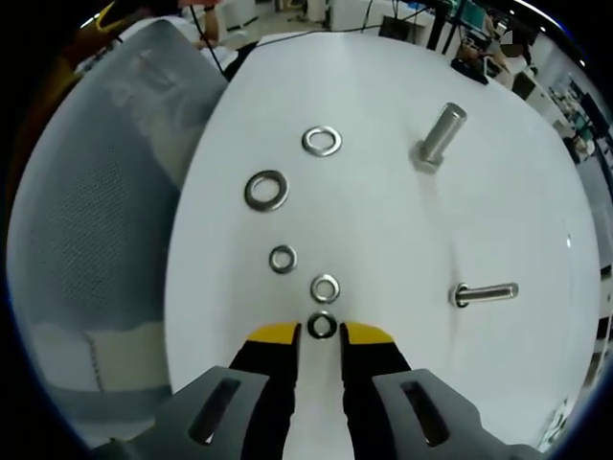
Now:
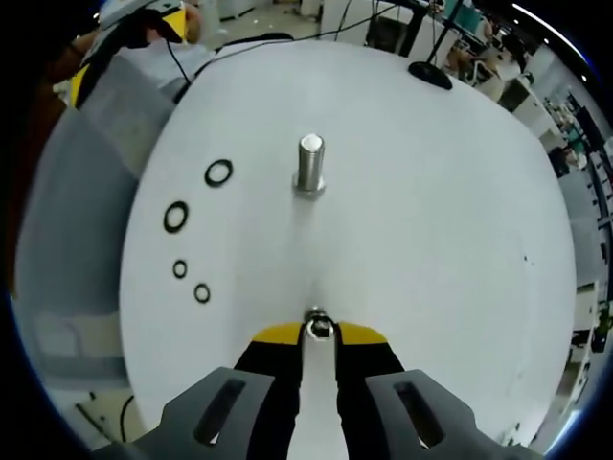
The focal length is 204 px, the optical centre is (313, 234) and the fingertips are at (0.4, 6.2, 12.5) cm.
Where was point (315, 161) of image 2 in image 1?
[451, 130]
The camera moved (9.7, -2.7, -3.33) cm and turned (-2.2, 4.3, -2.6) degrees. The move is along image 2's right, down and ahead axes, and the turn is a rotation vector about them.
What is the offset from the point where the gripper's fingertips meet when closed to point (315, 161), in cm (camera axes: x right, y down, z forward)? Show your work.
Same point in image 1: (451, 130)
Lens distortion: too large to triangulate
Estimated depth ≈ 14.2 cm
Right of the camera ≈ 0.2 cm
Down from the camera ≈ -5.3 cm
Offset = (right, down, depth) - fingertips = (0.2, -5.3, 14.2) - (0.4, 6.2, 12.5) = (-0.2, -11.5, 1.7) cm
Is that point where the fingertips would close? no
